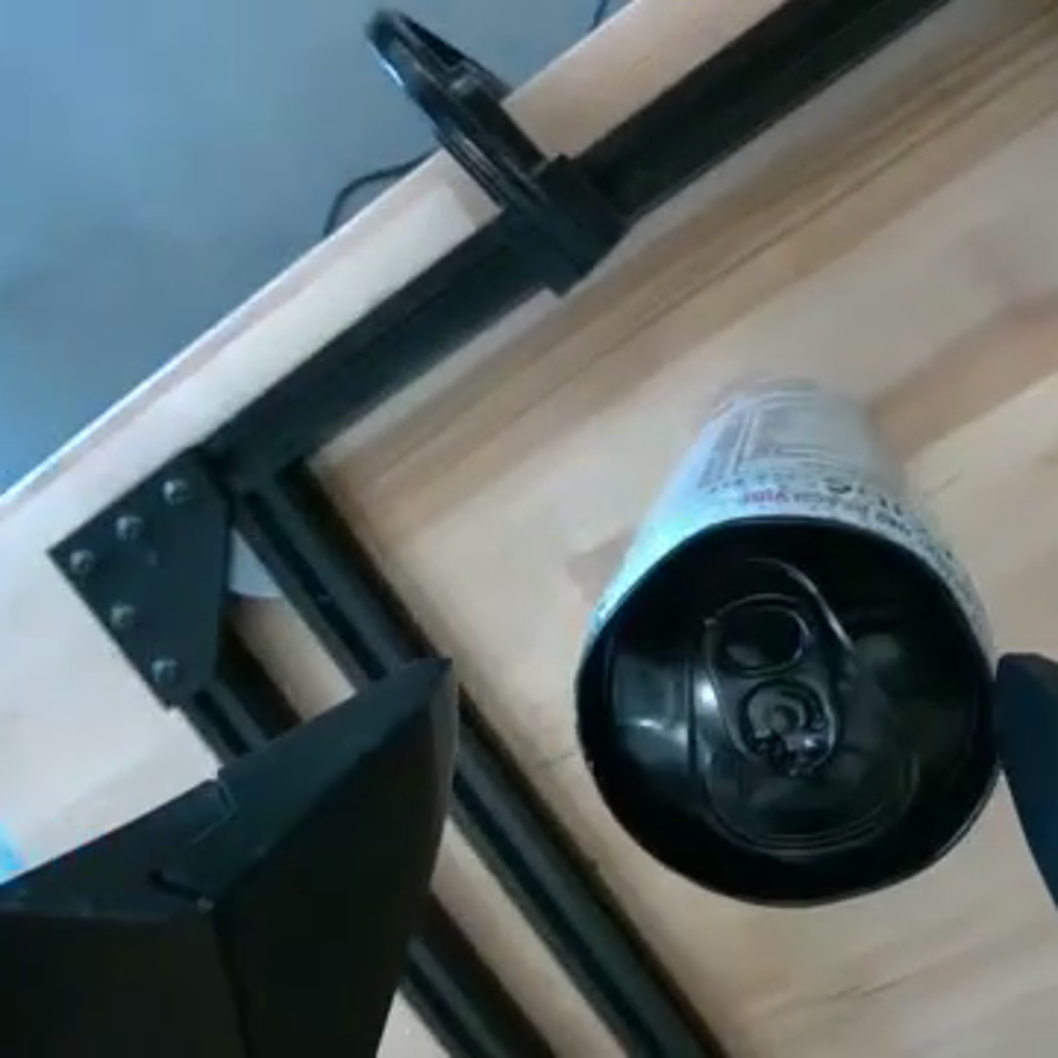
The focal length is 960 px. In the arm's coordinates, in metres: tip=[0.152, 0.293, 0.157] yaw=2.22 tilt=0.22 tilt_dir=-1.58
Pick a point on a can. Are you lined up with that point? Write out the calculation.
Can: pixel (789, 656)
Where the gripper would land: (743, 670)
Gap right in the picture: about 0.005 m
Gap up in the picture: about 0.002 m
Picture right, in the arm's axes = (cos(yaw), sin(yaw)) = (cos(2.22), sin(2.22)) = (-0.605, 0.797)
Picture up, in the arm's axes = (-sin(yaw), cos(yaw)) = (-0.797, -0.605)
Move = gap right * picture right + gap up * picture up = 0.005 * (-0.605, 0.797) + 0.002 * (-0.797, -0.605) = (-0.005, 0.003) m
Goal = tip + move = (0.152, 0.293) + (-0.005, 0.003) = (0.147, 0.296) m
Distance to move = sqrt((-0.005)^2 + 0.003^2) = 0.006 m
Lined up (within 0.02 m)? 0.006 < 0.02, so yes
